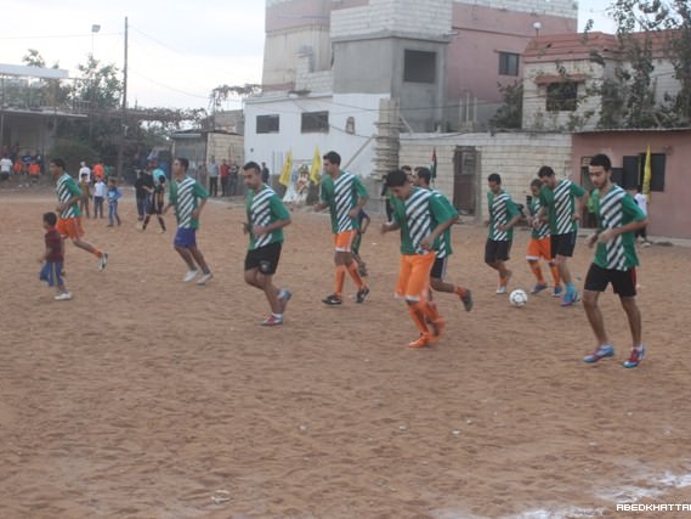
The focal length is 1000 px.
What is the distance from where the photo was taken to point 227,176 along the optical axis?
4538 centimetres

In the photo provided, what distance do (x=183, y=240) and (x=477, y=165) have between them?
2082cm

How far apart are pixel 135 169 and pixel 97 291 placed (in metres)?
37.2

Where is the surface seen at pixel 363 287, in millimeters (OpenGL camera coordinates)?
(233, -357, -12759)

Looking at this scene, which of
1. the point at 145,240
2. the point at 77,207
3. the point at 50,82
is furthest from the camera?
the point at 50,82

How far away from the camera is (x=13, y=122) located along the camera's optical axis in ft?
162

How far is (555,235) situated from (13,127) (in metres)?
41.7

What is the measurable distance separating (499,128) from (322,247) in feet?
53.0

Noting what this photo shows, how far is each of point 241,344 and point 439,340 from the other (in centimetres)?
202

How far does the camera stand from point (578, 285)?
15.9 metres

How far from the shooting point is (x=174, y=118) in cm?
5174

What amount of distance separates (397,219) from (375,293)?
166 inches

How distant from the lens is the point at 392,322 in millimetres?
11463

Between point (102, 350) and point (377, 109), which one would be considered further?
point (377, 109)

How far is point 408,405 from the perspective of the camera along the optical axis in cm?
773

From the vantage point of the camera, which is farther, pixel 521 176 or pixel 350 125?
pixel 350 125

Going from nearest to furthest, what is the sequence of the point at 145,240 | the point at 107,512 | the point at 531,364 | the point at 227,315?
the point at 107,512, the point at 531,364, the point at 227,315, the point at 145,240

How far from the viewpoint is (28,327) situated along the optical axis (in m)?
10.7

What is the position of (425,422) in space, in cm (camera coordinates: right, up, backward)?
(58, -118, -723)

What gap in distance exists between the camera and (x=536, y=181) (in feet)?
43.0

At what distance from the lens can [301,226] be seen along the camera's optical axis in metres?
29.3

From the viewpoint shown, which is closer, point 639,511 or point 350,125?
point 639,511

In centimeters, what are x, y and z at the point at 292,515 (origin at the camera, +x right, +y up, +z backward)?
(-28, -135, -528)
